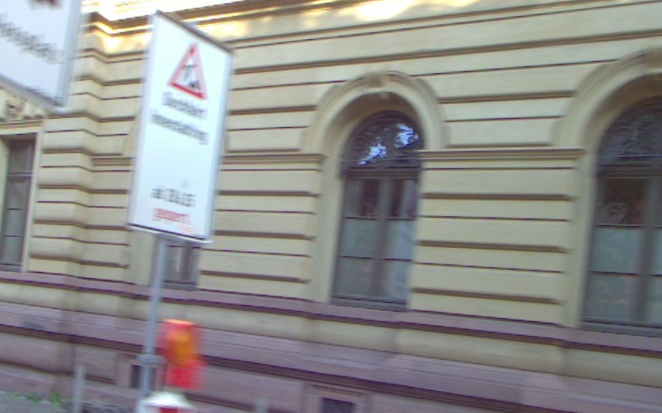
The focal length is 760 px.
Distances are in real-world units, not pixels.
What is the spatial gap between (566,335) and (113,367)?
618cm

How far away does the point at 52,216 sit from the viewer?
11.4 metres

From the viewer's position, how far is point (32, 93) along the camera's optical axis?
421cm

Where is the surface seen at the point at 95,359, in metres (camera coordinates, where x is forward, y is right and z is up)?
(10.74, -3.47, -2.14)

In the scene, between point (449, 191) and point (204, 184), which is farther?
point (449, 191)

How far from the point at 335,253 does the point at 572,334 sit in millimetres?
3197

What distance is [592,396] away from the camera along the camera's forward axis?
8.10 m

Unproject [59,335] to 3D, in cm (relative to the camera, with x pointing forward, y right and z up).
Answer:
(1080, -403, -181)

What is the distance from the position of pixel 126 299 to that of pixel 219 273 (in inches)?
72.1

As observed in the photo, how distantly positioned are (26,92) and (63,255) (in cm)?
751

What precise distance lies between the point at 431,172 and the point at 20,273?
7.12 m

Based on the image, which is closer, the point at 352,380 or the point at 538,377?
the point at 538,377

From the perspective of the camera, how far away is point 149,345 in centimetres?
1031

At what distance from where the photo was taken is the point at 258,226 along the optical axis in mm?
10083

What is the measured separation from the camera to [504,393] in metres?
8.08

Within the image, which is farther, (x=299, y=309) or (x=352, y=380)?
(x=299, y=309)

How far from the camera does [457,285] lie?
876 centimetres

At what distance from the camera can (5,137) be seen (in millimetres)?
12477

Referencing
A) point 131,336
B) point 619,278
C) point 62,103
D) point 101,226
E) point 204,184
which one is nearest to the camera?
point 62,103

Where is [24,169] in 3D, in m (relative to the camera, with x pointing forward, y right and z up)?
(13.06, -5.35, 0.63)

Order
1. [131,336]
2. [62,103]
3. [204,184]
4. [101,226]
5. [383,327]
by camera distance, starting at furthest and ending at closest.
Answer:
1. [101,226]
2. [131,336]
3. [383,327]
4. [204,184]
5. [62,103]

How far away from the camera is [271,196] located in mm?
10173

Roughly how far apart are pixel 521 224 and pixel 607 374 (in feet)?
5.81
